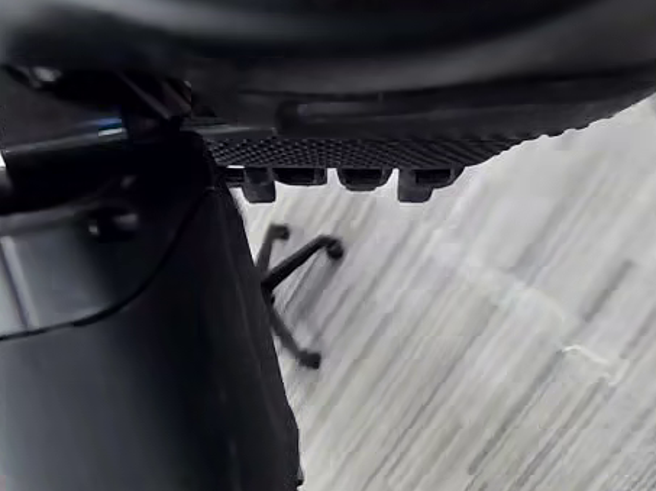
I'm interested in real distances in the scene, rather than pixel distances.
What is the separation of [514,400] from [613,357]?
165 mm

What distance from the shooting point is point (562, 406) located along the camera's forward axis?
2.270ft

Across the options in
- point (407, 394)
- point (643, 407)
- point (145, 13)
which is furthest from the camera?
point (407, 394)

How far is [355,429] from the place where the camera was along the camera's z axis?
981 millimetres

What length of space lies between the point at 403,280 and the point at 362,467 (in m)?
0.426

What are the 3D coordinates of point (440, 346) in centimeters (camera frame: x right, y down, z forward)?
(23.1, 20.9, 89.2)

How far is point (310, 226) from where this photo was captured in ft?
4.611

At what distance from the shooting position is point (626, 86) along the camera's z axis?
55 mm

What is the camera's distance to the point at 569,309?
0.735m

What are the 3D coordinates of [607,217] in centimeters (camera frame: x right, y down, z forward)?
(45.4, -4.2, 74.7)

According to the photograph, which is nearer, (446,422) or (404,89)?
(404,89)

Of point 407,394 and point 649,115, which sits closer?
point 649,115

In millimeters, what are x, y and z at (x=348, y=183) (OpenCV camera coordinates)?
(5, -15, 110)

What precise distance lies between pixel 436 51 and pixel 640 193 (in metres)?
0.832

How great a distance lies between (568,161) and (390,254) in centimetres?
42.0

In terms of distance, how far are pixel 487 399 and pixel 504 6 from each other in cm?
84.4

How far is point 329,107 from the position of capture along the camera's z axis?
0.184 feet

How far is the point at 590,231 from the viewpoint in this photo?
0.758 m

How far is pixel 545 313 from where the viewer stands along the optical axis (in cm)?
76.4

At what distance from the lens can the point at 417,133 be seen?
0.064 metres

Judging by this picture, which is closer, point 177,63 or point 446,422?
point 177,63

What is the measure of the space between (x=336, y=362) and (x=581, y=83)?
1097 mm

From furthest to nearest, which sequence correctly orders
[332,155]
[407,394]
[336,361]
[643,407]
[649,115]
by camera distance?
1. [336,361]
2. [407,394]
3. [649,115]
4. [643,407]
5. [332,155]
